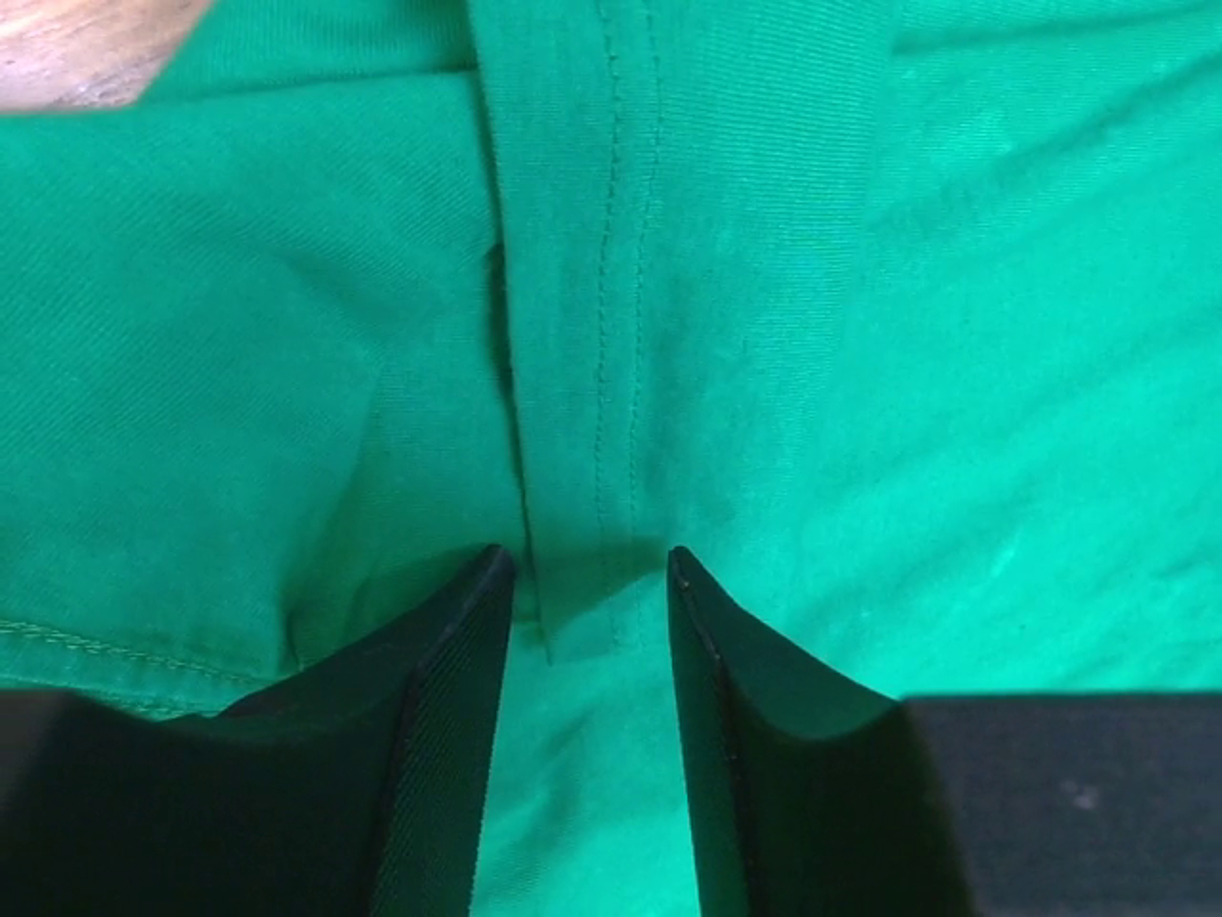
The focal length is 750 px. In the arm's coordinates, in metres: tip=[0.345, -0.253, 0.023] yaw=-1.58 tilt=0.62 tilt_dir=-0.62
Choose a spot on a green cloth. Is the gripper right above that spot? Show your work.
Green cloth: pixel (825, 295)
Going straight down, the gripper lands at: (587, 550)
Error right in the image: about 0.052 m
Error up in the image: about 0.046 m
Image right, in the arm's axes = (cos(yaw), sin(yaw)) = (cos(-1.58), sin(-1.58)) = (-0.009, -1.000)
Image up, in the arm's axes = (-sin(yaw), cos(yaw)) = (1.000, -0.009)
Move = error right * image right + error up * image up = 0.052 * (-0.009, -1.000) + 0.046 * (1.000, -0.009) = (0.046, -0.052) m
Goal = tip + move = (0.345, -0.253) + (0.046, -0.052) = (0.391, -0.305) m
Length of the move = sqrt(0.046^2 + (-0.052)^2) = 0.069 m
Lined up (within 0.02 m)? 0.069 >= 0.02, so no
